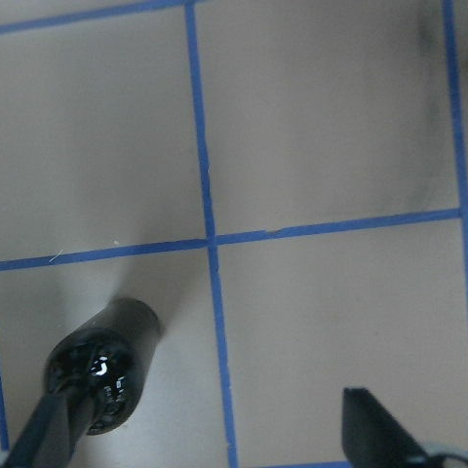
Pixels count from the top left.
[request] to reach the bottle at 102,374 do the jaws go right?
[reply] no
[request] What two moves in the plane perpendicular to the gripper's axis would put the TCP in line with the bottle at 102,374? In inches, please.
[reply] The gripper should go 2.2 in to the left and 1.8 in down.
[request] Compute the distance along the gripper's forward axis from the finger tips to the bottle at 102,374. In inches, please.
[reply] About 5.2 in, forward only.
